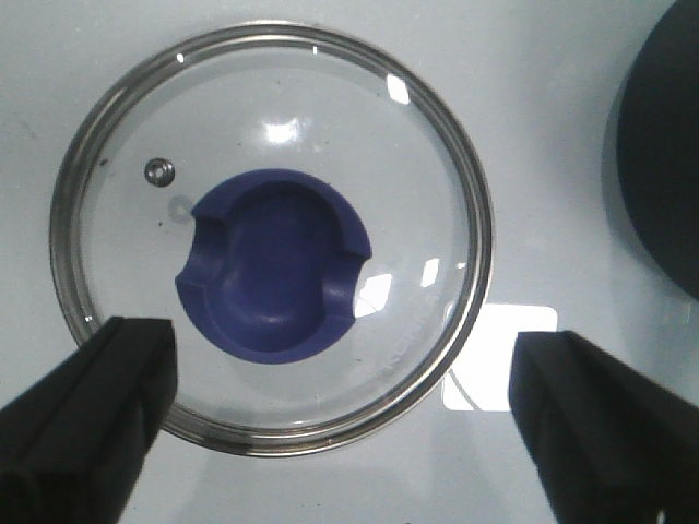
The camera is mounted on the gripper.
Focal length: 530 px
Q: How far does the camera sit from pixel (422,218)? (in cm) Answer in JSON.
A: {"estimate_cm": 22.6}
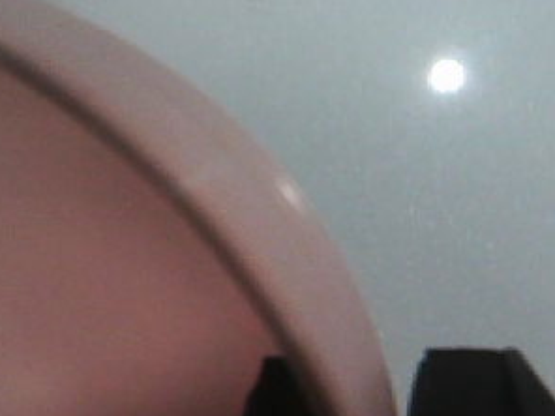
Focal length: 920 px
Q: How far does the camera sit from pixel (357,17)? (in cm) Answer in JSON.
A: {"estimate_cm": 37.4}
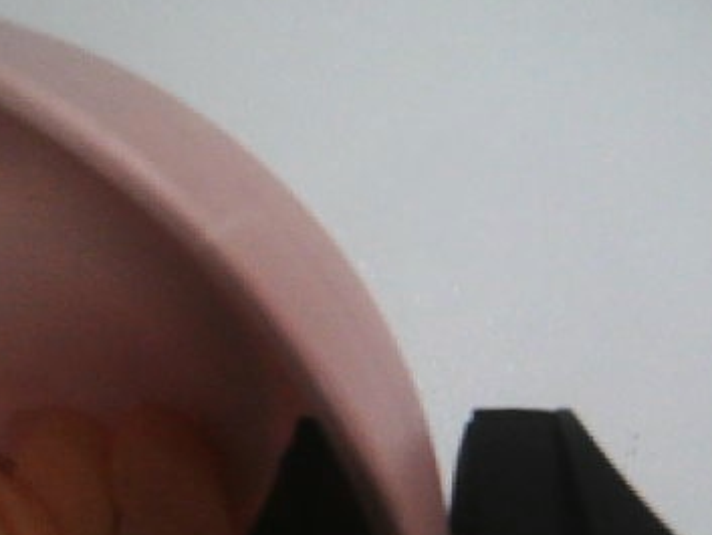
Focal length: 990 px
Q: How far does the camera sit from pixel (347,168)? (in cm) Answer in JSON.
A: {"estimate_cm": 42.6}
